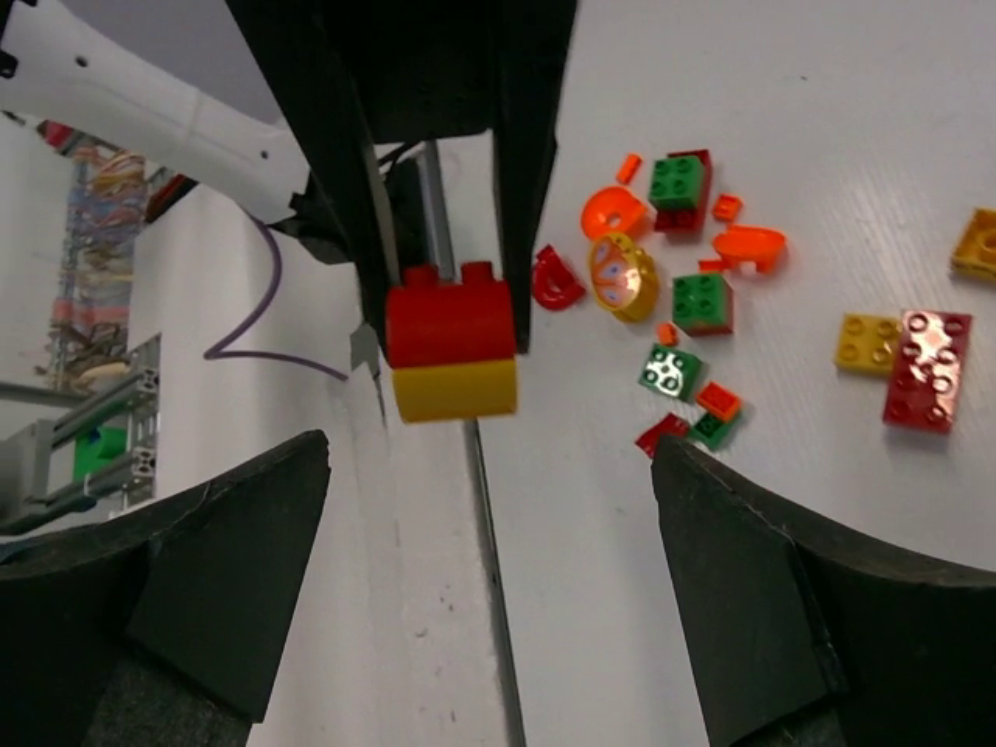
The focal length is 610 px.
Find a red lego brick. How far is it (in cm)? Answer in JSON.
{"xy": [928, 369], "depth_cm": 32.3}
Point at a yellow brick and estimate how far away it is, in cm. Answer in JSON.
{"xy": [866, 346], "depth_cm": 35.8}
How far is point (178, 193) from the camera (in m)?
0.941
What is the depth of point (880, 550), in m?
0.079
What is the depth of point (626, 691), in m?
0.407
